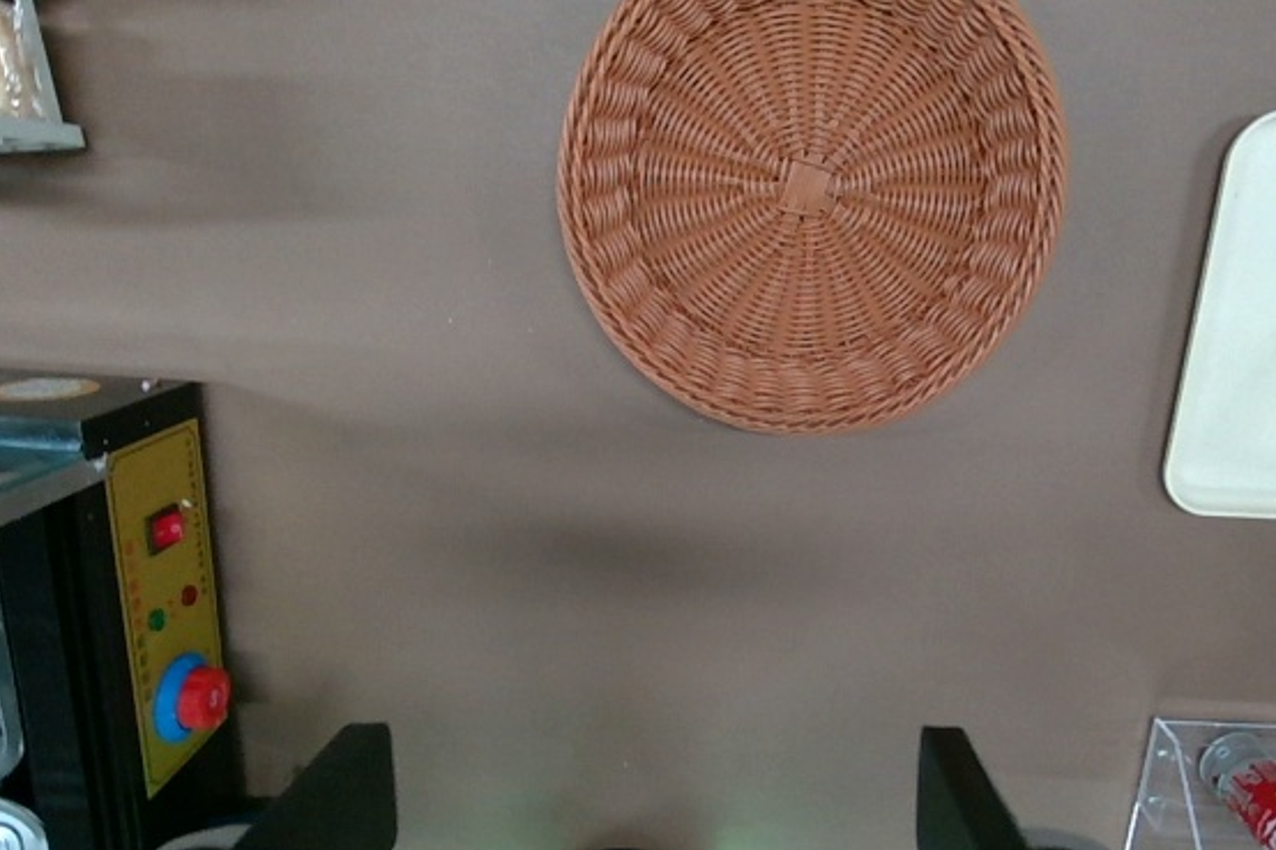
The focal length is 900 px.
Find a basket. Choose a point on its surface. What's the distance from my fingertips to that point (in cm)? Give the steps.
Where the fingertips would meet: at (663, 740), depth ~ 16.3 cm
Basket: at (811, 153), depth ~ 55.2 cm
Ahead = object depth - fingertip depth = 55.2 - 16.3 = 38.9 cm
Right of the fingertips ~ 6.3 cm
Down from the fingertips ~ -23.9 cm
Total distance = sqrt(ahead**2 + right**2 + down**2) = sqrt(38.9**2 + 6.3**2 + (-23.9)**2) = 46.1 cm
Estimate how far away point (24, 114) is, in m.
0.532
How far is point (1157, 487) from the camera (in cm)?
62.5
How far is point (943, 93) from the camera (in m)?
0.540
